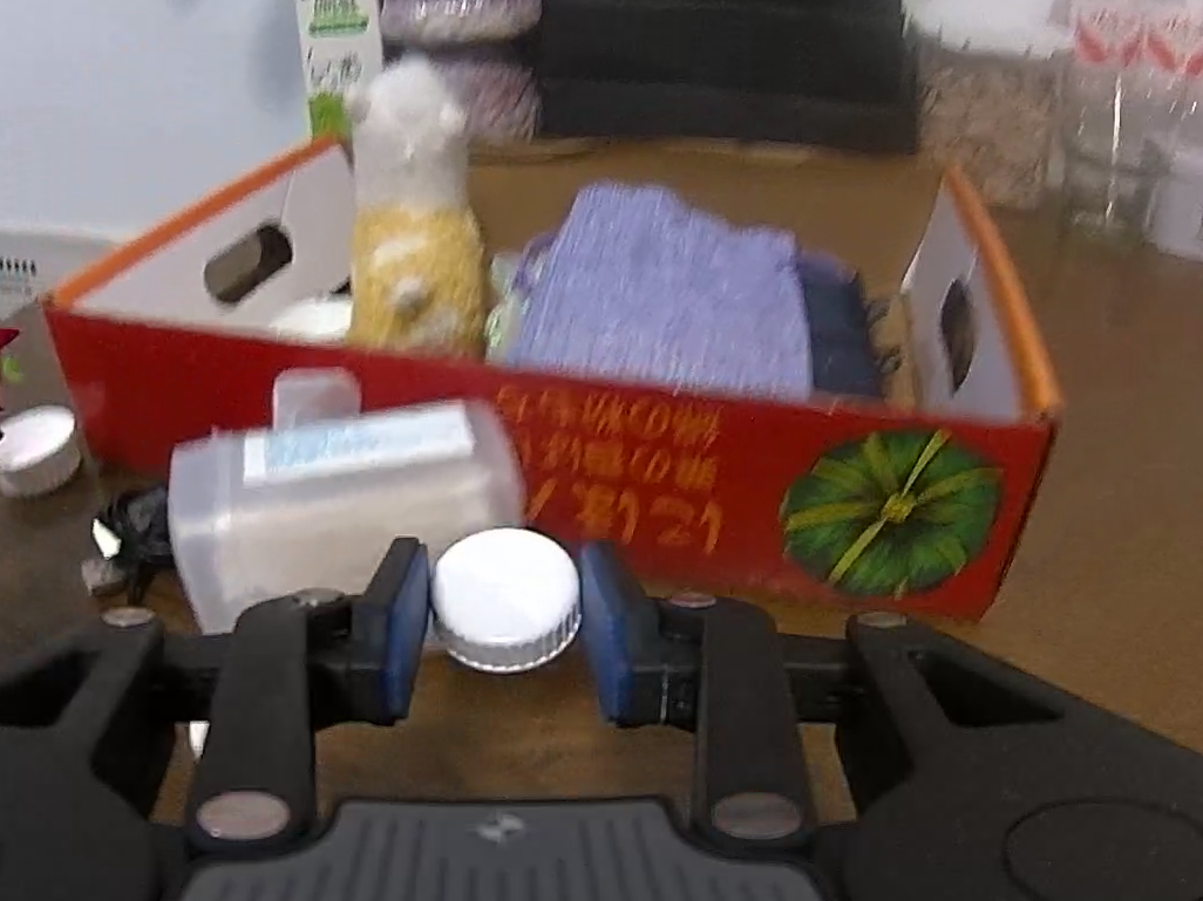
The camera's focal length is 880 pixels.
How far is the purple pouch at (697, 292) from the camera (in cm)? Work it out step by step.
Real size ≈ 10.2 cm
Opposite edges: (525, 267), (804, 309)
Size in pixels = sqrt((804 - 525)^2 + (309 - 267)^2) = 282 px
Distance = focal length * real size / size in pixels = 880 * 10.2 / 282 = 31.8 cm
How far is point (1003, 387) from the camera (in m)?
0.226
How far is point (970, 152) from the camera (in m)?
0.518
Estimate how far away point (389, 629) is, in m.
0.097
